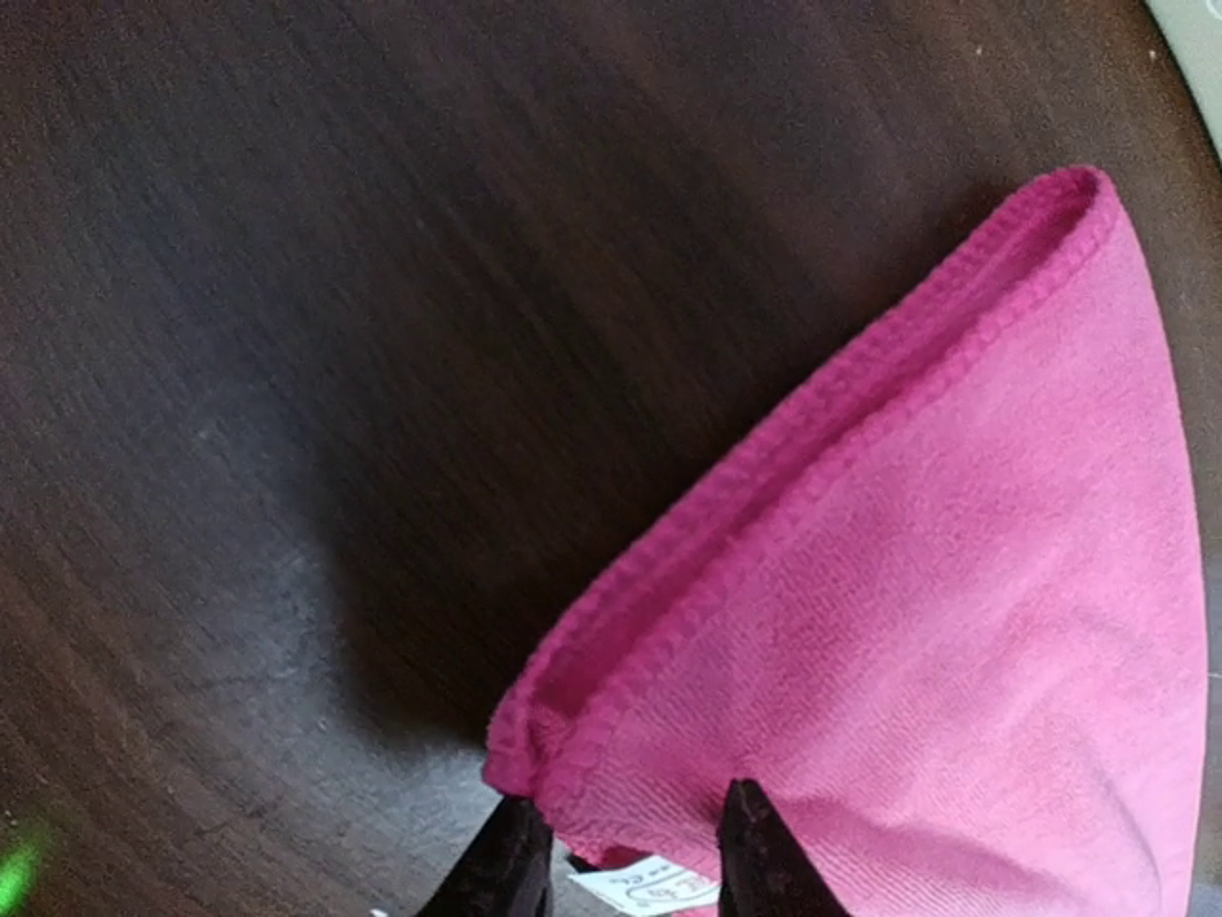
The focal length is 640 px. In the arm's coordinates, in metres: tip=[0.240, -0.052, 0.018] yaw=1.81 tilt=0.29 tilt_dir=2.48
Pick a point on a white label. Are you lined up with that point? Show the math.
White label: at (655, 887)
Going straight down, the gripper lands at: (633, 810)
Gap right in the image ≈ 0.005 m
Gap up in the image ≈ -0.025 m
Image right, in the arm's axes = (cos(yaw), sin(yaw)) = (cos(1.81), sin(1.81)) = (-0.237, 0.972)
Image up, in the arm's axes = (-sin(yaw), cos(yaw)) = (-0.972, -0.237)
Move = gap right × image right + gap up × image up = 0.005 × (-0.237, 0.972) + (-0.025) × (-0.972, -0.237) = (0.023, 0.011) m
Goal = tip + move = (0.240, -0.052) + (0.023, 0.011) = (0.263, -0.041) m
Length of the move = √(0.023² + 0.011²) = 0.025 m
Lined up (within 0.02 m)? 0.025 ≥ 0.02, so no
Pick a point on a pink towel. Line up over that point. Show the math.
Pink towel: at (919, 616)
Going straight down, the gripper lands at: (633, 810)
Gap right in the image ≈ 0.050 m
Gap up in the image ≈ 0.027 m
Image right, in the arm's axes = (cos(yaw), sin(yaw)) = (cos(1.81), sin(1.81)) = (-0.237, 0.972)
Image up, in the arm's axes = (-sin(yaw), cos(yaw)) = (-0.972, -0.237)
Move = gap right × image right + gap up × image up = 0.050 × (-0.237, 0.972) + 0.027 × (-0.972, -0.237) = (-0.038, 0.042) m
Goal = tip + move = (0.240, -0.052) + (-0.038, 0.042) = (0.202, -0.010) m
Length of the move = √((-0.038)² + 0.042²) = 0.057 m
Already lined up (within 0.02 m)? 0.057 ≥ 0.02, so no
